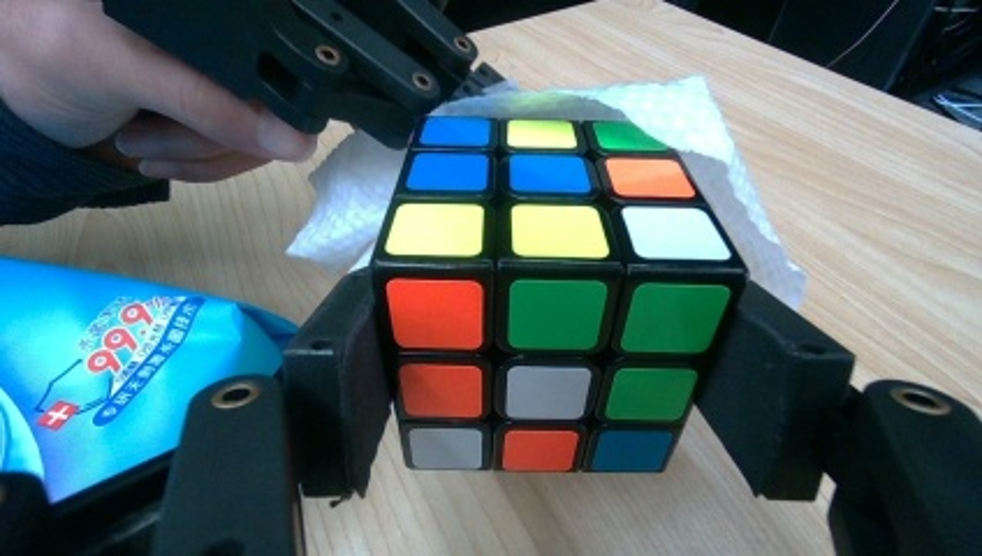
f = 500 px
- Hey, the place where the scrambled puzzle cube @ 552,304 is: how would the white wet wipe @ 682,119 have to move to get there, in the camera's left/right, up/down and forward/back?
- 0.027 m left, 0.035 m down and 0.018 m back.
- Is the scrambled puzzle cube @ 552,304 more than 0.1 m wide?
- No.
